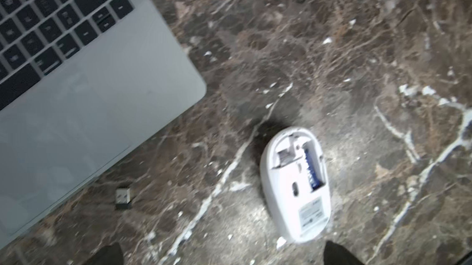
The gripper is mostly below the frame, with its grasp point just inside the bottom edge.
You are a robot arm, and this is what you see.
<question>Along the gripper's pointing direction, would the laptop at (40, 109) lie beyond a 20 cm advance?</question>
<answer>no</answer>
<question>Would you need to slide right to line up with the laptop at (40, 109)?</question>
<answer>no</answer>
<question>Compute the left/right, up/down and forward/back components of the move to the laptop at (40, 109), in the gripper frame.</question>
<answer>left 15.8 cm, up 2.4 cm, forward 11.2 cm</answer>
